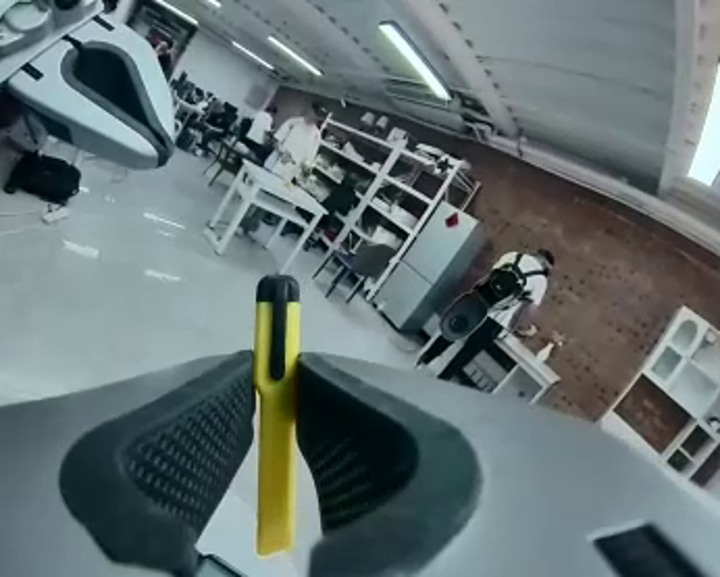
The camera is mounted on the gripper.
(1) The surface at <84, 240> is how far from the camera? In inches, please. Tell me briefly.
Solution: From the lens, the surface at <84, 240> is about 68.8in away.
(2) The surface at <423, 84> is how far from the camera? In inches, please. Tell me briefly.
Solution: From the lens, the surface at <423, 84> is about 176.6in away.
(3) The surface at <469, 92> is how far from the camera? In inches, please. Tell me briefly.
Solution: From the lens, the surface at <469, 92> is about 155.4in away.
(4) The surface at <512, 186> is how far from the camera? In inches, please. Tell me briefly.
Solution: From the lens, the surface at <512, 186> is about 171.9in away.
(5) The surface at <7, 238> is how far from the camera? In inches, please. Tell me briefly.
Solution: From the lens, the surface at <7, 238> is about 46.7in away.
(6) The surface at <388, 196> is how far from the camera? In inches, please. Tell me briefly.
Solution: From the lens, the surface at <388, 196> is about 197.0in away.
